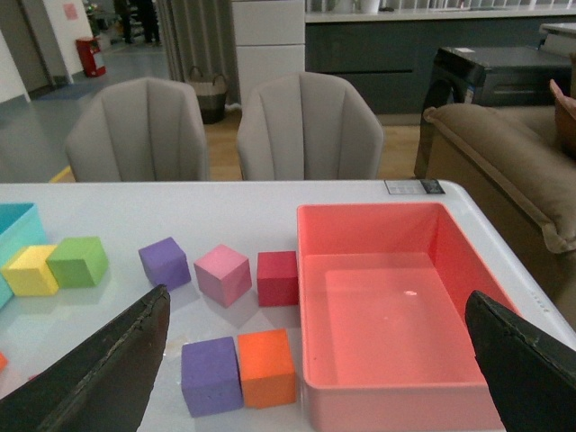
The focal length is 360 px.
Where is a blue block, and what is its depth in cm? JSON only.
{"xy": [211, 375], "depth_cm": 39.2}
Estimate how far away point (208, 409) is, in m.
0.410
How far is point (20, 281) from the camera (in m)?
0.566
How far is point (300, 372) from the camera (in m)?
0.464
